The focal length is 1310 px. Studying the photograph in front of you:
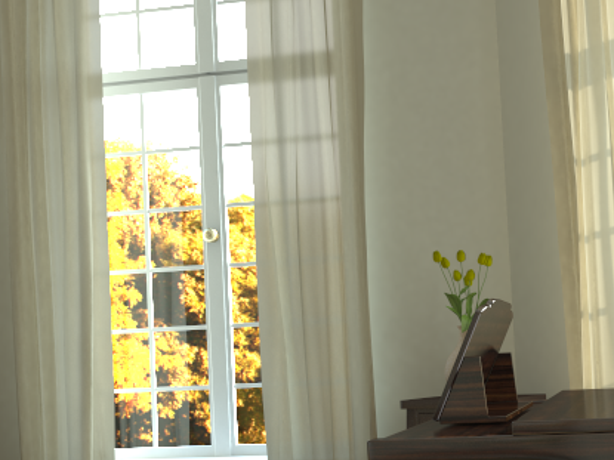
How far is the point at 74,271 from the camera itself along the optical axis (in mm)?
5945

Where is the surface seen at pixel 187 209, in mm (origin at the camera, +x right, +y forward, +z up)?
(-580, 6387, 99)

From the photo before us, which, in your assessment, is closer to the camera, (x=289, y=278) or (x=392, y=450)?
(x=392, y=450)

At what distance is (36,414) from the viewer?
5969 mm

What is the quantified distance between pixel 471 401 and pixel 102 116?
3.49 metres

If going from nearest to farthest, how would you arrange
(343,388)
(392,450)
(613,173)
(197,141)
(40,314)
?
(392,450) < (613,173) < (343,388) < (40,314) < (197,141)

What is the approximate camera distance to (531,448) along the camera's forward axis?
244 centimetres

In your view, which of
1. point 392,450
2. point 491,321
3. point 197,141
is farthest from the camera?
point 197,141

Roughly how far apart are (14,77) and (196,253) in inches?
46.4

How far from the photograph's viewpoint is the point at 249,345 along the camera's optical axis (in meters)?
6.26

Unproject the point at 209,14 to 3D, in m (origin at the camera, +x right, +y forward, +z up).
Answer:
(-0.47, 6.41, 1.04)

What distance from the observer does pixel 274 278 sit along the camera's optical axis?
575 cm

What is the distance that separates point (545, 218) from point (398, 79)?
3.07 ft

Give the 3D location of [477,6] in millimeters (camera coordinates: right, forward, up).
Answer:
(749, 5788, 981)

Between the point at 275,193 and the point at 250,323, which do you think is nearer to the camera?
the point at 275,193

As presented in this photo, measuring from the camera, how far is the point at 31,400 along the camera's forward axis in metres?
5.97

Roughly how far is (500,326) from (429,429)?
0.62 m

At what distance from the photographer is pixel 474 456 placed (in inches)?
97.0

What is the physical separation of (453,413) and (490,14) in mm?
3212

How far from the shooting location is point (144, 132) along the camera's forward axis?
647cm

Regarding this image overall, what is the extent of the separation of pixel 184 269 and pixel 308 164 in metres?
0.99

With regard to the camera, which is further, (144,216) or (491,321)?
(144,216)

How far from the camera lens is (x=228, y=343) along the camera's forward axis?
627 cm
